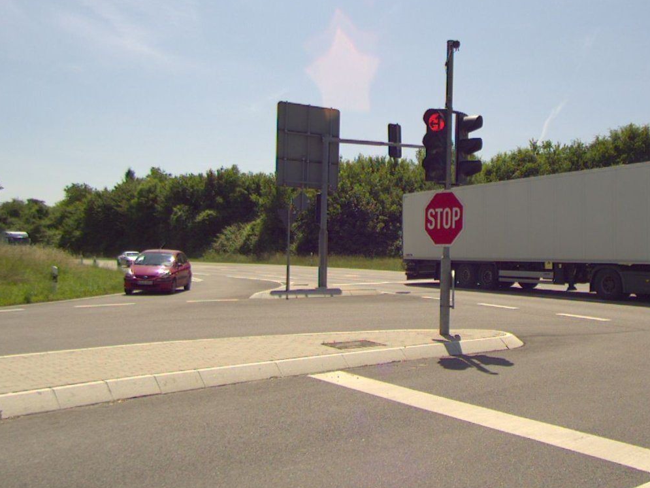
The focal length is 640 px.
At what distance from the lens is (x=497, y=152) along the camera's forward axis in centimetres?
5841

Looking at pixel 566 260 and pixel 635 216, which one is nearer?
pixel 635 216

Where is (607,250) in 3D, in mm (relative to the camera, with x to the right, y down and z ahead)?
(8773, 194, 19274)

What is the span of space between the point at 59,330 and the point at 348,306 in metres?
6.49

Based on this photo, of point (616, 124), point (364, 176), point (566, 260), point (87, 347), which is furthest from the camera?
point (364, 176)

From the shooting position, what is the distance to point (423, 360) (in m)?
8.47

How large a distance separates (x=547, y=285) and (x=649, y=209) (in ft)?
19.9

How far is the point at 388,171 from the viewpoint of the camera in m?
64.9

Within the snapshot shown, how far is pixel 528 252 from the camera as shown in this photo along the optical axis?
22347 mm

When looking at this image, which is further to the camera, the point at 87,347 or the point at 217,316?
the point at 217,316

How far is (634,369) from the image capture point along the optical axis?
7.73m

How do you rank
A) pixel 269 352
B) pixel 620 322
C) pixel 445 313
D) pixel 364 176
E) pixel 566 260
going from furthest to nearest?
pixel 364 176, pixel 566 260, pixel 445 313, pixel 620 322, pixel 269 352

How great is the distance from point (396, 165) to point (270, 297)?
48573 mm

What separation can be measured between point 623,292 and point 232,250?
56.7m

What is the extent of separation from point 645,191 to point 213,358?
49.6 feet

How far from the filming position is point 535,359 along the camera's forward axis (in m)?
8.51

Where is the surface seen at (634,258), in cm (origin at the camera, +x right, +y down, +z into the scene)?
(922, 39, 1846)

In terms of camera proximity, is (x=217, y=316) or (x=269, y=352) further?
(x=217, y=316)

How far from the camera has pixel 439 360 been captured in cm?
838

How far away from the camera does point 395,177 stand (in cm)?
6512

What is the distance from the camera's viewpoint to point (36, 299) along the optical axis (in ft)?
60.8

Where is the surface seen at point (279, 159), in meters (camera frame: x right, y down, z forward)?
(-1.64, -2.99, 23.99)

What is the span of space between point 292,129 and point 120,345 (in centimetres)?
1648
